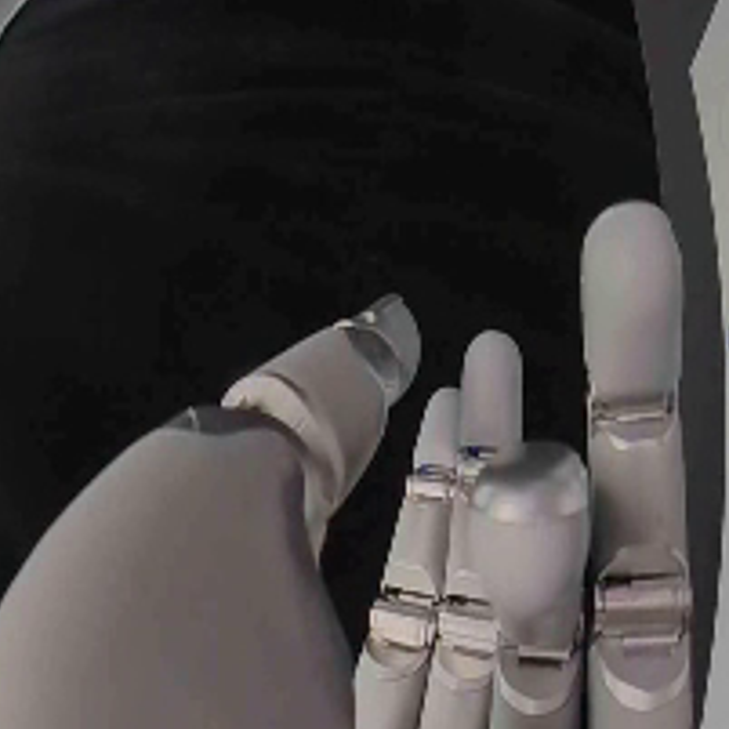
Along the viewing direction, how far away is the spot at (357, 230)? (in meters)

0.683 meters.

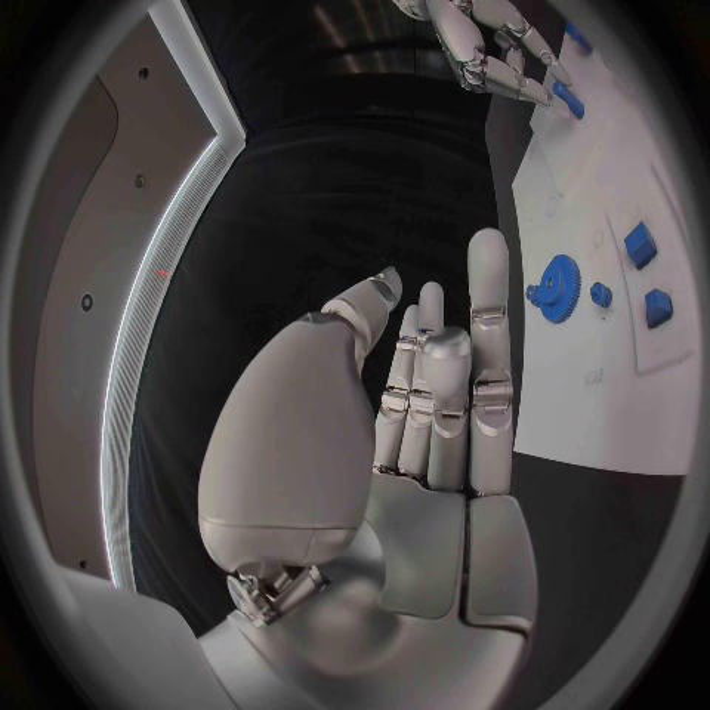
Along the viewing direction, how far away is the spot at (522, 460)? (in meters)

0.182 meters.

